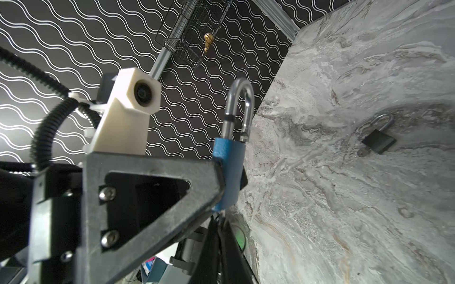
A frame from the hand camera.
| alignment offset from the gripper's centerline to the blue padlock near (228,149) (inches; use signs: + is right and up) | [+0, +2] |
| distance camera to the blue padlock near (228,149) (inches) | 3 |
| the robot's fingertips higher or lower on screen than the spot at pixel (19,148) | lower |
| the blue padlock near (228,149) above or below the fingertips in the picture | above |
